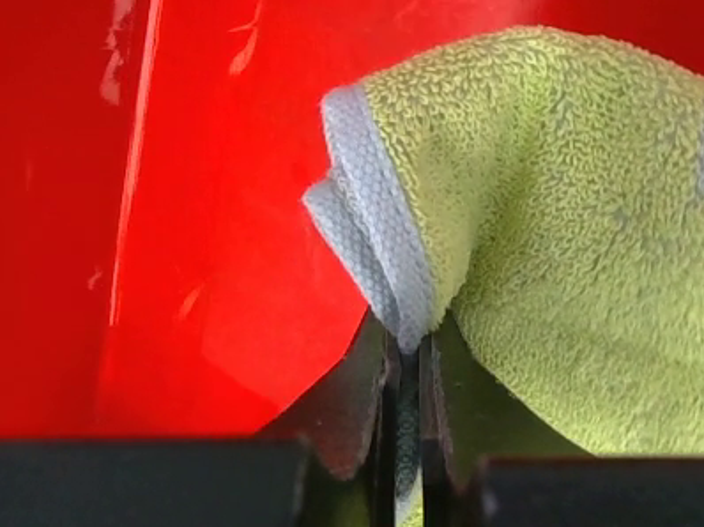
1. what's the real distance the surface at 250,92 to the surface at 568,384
154 mm
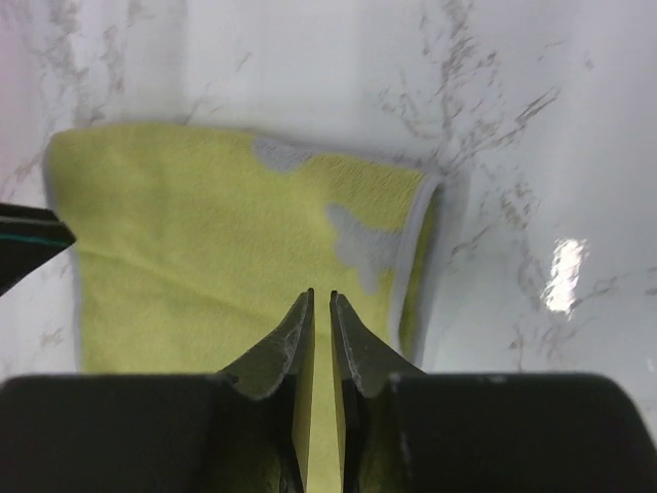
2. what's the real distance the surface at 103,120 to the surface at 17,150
106 mm
